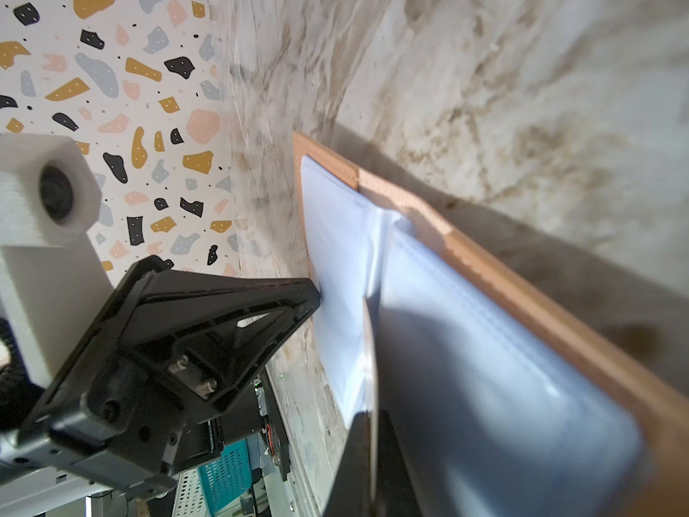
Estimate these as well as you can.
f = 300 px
range to pixel column 143, row 180:
594 mm
pixel column 417, row 145 z distance from camera:
81 mm
spatial distance pixel column 24, row 153 to pixel column 156, row 402:
103 mm
depth reading for pixel column 24, row 153:
106 mm
